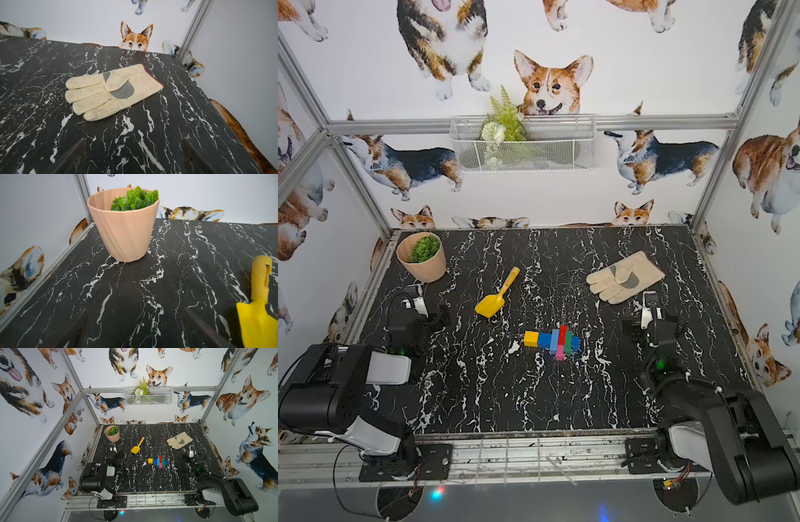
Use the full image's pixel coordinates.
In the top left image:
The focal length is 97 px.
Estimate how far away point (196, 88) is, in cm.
33.9
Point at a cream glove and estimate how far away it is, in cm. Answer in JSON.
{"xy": [111, 92], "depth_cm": 25.2}
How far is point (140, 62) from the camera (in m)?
0.398
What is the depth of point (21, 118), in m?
0.188
